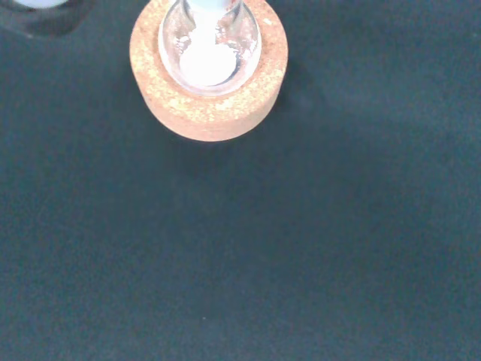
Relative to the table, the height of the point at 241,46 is 37 mm.
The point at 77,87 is 0 mm above the table.
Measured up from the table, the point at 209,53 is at 40 mm.
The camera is 240 mm above the table.
